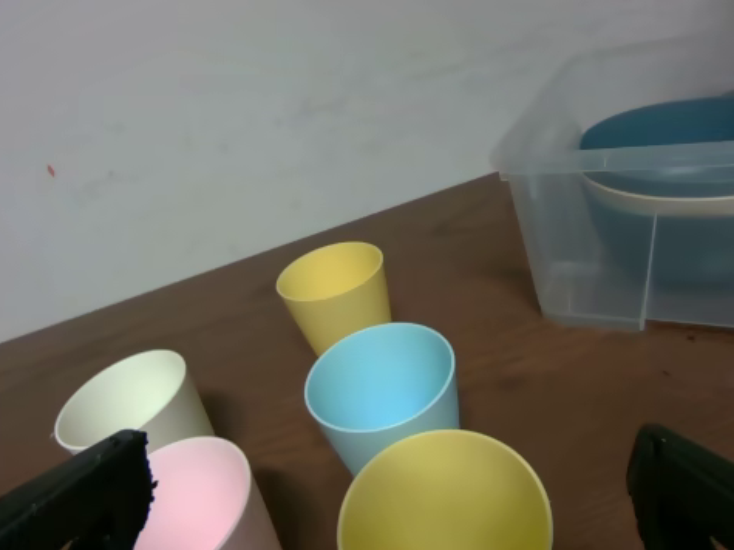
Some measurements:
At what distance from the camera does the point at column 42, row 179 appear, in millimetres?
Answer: 579
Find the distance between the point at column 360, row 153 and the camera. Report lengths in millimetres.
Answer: 635
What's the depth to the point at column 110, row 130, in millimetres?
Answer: 570
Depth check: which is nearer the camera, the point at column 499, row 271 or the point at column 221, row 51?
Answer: point at column 499, row 271
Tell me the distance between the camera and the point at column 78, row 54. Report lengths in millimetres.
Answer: 535
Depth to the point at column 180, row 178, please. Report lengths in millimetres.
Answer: 607
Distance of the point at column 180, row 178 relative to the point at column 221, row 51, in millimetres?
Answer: 154
